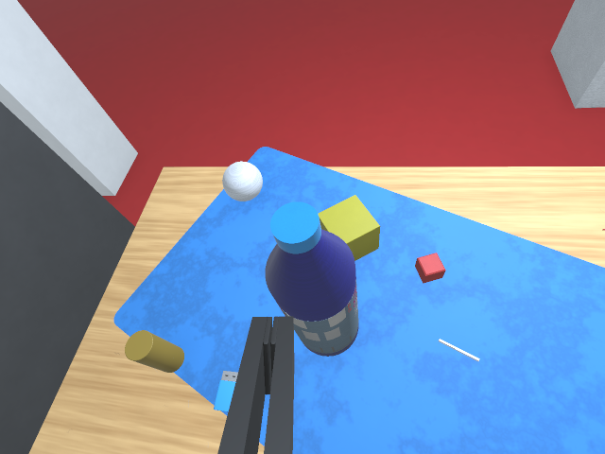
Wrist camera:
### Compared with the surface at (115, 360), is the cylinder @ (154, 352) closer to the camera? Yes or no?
Yes

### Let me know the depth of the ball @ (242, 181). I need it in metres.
~0.450 metres

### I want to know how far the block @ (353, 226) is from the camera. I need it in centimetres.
~38.0 centimetres

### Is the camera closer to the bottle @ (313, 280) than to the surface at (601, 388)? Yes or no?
Yes

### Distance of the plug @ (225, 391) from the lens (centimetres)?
~34.8 centimetres

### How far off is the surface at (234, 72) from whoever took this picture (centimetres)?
~177.5 centimetres

